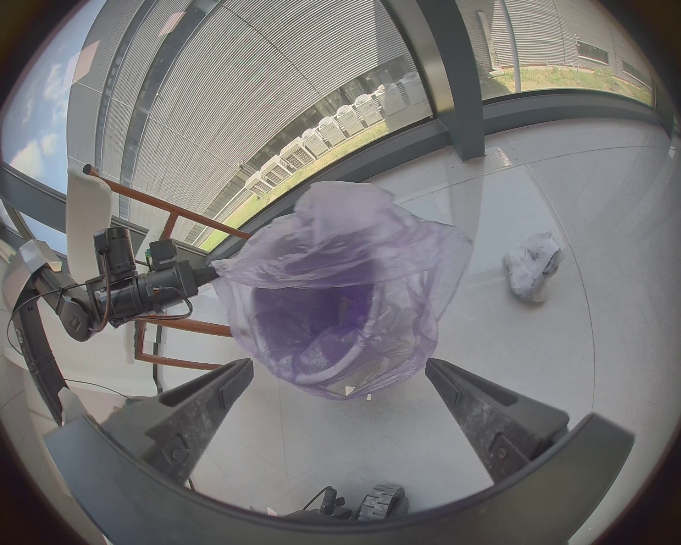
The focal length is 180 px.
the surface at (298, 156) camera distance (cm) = 53.5
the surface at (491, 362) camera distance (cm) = 24.8
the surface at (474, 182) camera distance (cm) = 34.3
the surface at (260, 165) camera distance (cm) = 55.4
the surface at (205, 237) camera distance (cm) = 92.5
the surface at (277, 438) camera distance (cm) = 45.4
